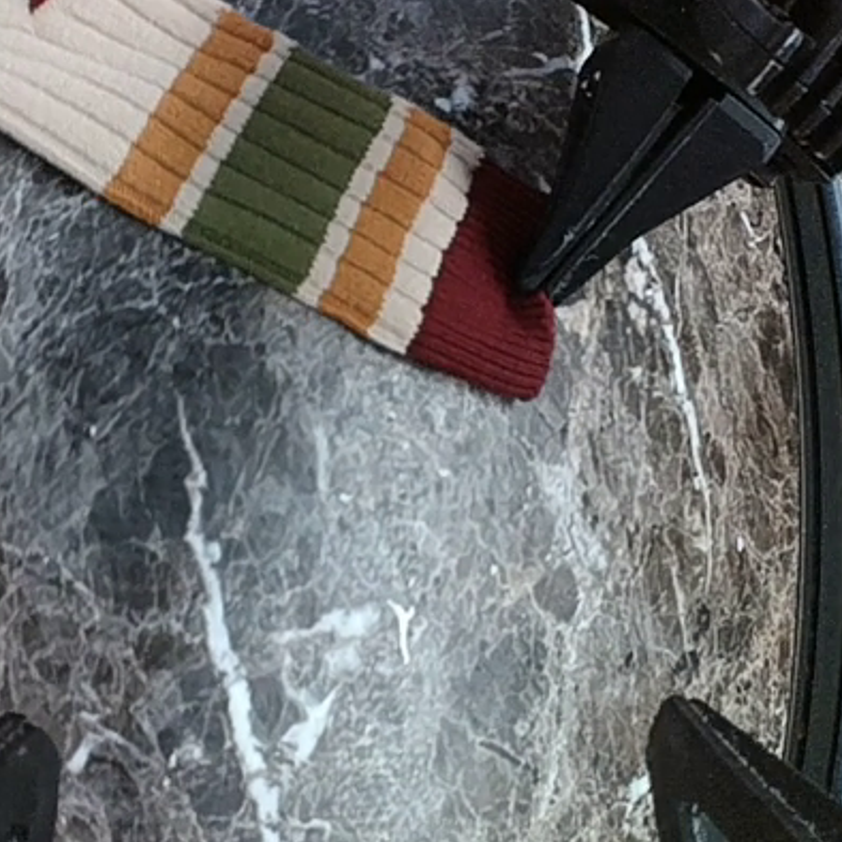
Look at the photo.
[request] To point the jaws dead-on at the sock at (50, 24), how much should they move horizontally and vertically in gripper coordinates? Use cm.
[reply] 7.9 to the left and 10.2 up
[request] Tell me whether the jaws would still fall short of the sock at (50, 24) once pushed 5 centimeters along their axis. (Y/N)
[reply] Y
